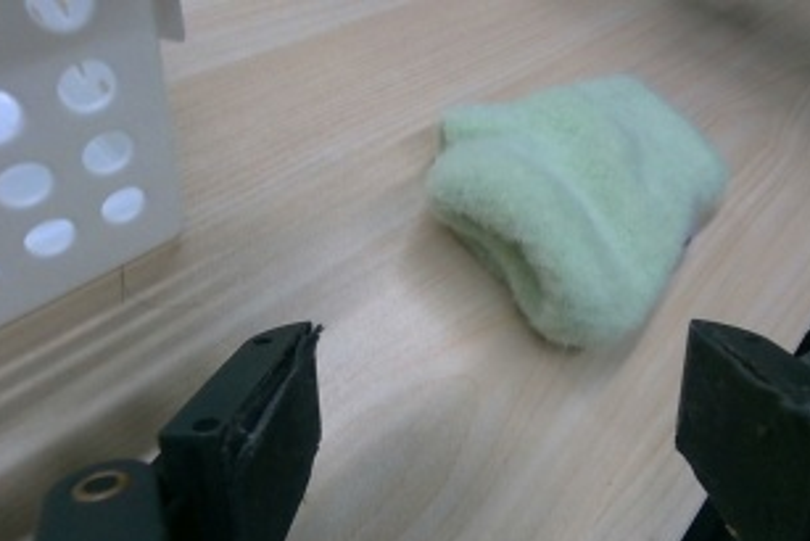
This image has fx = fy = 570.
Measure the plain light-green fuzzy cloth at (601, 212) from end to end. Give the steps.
True span ≈ 7.3 cm
Endpoints: (505, 103), (663, 283)
Span in the image = sqrt((663 - 505)^2 + (283 - 103)^2) = 240 px
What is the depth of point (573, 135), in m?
0.17
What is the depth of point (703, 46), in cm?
27.2
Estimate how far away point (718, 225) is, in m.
0.21
